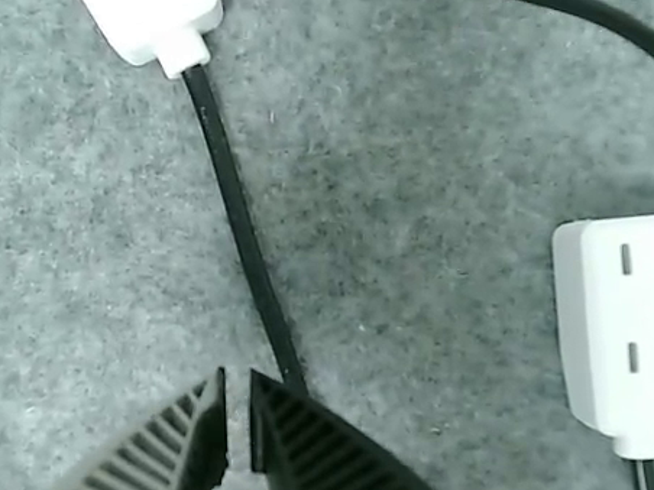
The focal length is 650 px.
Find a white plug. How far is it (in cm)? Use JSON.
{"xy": [637, 279], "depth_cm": 14.2}
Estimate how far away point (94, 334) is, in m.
0.15
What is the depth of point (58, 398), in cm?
15.6
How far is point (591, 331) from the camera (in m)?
0.15
